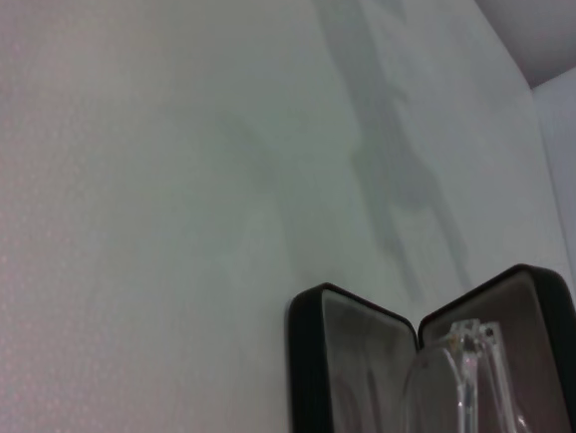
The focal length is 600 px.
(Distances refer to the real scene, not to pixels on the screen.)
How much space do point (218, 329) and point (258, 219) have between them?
0.050m

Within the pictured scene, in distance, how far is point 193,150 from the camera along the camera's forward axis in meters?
0.214

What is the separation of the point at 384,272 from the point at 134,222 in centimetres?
14.4

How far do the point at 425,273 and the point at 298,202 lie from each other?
105 mm

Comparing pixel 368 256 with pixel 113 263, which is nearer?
pixel 113 263

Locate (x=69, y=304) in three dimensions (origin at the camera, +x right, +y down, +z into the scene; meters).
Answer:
(-0.057, 0.023, 0.158)

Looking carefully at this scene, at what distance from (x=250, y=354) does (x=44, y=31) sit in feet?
0.393

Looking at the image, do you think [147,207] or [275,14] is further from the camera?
[275,14]

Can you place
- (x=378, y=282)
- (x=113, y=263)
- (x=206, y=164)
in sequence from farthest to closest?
1. (x=378, y=282)
2. (x=206, y=164)
3. (x=113, y=263)

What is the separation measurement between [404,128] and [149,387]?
0.249m

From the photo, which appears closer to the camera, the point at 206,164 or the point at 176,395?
the point at 176,395

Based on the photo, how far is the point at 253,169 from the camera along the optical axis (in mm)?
238

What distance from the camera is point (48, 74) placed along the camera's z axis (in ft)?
0.581

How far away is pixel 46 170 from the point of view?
0.166m

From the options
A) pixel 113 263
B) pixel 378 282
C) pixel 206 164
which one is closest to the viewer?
pixel 113 263

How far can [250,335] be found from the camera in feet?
0.677

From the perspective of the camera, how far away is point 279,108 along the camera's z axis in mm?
267

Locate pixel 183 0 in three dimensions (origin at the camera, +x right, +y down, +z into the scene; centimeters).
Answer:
(-4.1, -8.4, 23.9)

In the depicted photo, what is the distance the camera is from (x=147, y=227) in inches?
7.35

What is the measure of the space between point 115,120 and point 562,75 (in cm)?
60.6

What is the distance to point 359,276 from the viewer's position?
0.272 meters

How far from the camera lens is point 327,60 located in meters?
0.319

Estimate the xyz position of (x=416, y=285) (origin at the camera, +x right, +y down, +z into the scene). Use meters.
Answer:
(0.066, 0.036, 0.311)
